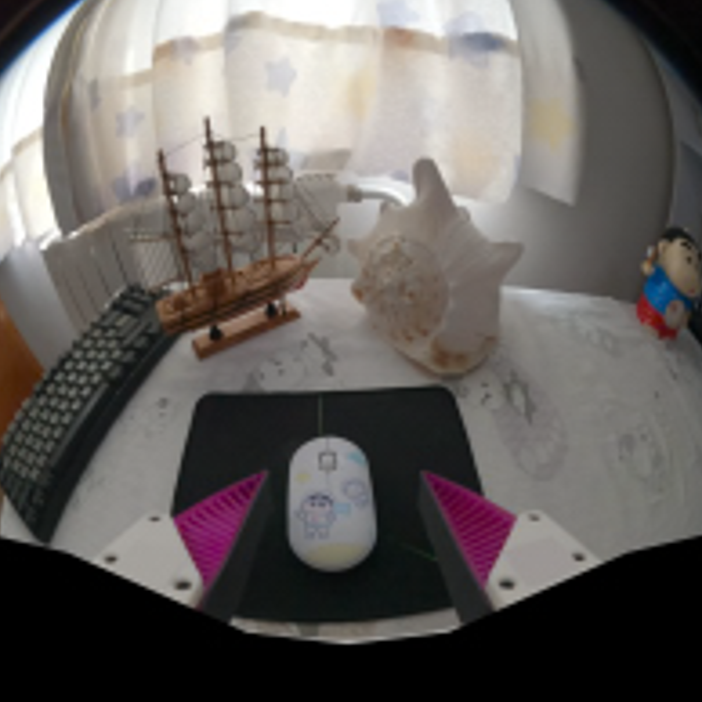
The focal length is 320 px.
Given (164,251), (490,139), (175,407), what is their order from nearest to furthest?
(164,251), (175,407), (490,139)

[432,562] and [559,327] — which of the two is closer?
[432,562]

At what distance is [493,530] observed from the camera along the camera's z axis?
9.1cm

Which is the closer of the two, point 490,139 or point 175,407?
point 175,407

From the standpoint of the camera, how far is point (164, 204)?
0.493 meters

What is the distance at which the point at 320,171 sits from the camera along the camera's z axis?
21.21 inches

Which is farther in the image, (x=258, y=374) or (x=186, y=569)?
(x=258, y=374)

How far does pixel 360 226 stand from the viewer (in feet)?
2.009

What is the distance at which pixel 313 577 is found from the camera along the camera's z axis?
0.172 meters

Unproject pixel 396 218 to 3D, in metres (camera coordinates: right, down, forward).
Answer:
(0.047, -0.136, 0.305)

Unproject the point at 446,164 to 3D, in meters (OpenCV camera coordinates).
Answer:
(0.163, -0.316, 0.451)

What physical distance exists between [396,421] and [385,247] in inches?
6.67

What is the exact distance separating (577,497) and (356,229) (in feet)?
1.940

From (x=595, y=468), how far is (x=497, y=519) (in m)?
0.228

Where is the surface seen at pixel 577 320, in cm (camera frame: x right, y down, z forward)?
(34.7, -4.9, 39.3)

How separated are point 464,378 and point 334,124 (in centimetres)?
51.0

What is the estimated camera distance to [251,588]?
0.162m

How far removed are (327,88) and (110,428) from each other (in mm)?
627

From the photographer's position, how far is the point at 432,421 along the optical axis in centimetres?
27.2

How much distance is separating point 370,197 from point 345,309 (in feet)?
0.935

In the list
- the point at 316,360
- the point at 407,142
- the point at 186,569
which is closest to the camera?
the point at 186,569

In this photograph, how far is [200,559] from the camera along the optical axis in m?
0.074

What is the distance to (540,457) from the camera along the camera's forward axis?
23.9cm
